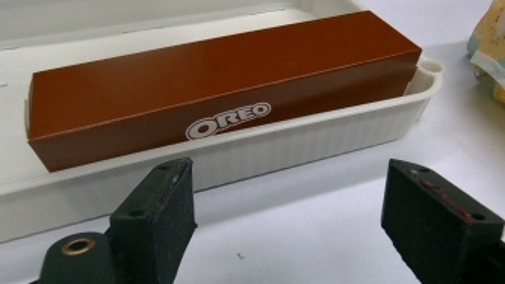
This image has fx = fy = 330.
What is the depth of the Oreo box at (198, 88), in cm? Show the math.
Physical size ≈ 18.5 cm
Opposite edges: (29, 125), (410, 42)
Apparent size = √((410 - 29)² + (125 - 42)²) = 390 px
Depth = focal length × physical size / apparent size = 330 × 18.5 / 390 = 15.7 cm
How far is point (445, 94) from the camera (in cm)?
23.7
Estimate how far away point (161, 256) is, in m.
0.073
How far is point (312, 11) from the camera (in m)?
0.304
